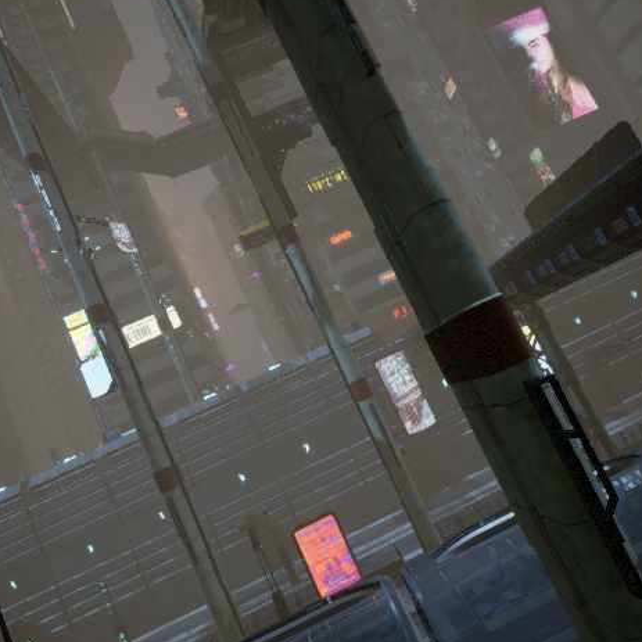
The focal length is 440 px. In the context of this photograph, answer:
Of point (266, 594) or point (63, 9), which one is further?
point (63, 9)

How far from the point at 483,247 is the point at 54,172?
4266 centimetres

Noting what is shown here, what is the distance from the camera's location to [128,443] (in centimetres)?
3343

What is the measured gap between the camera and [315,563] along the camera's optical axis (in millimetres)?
29499

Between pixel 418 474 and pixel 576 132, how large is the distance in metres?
44.5

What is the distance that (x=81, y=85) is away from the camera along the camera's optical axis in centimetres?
5213

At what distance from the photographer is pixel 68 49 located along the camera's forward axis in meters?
53.5

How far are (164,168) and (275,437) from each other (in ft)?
101

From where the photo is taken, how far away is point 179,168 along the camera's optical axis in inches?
1865

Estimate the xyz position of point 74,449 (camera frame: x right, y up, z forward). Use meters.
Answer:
(-40.05, -21.07, 68.92)

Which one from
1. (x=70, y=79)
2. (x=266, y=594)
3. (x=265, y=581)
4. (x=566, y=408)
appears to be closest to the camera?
(x=566, y=408)

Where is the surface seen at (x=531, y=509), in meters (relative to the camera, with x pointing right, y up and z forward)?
(3.74, -3.39, 7.76)

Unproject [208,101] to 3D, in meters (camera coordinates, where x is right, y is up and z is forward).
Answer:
(-10.63, 20.29, 43.29)

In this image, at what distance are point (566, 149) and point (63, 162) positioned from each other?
53.8 m

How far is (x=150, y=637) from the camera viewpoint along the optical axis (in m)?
29.1

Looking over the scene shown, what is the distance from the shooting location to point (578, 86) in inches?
2239

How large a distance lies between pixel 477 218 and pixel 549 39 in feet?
81.1

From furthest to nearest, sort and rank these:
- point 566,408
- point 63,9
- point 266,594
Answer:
point 63,9
point 266,594
point 566,408

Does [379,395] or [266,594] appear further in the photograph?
[379,395]

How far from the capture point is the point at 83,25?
58.4 m

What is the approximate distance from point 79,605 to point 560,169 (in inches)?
2467

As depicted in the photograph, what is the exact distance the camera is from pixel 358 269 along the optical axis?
156 feet

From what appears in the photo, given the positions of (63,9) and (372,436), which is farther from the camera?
(63,9)
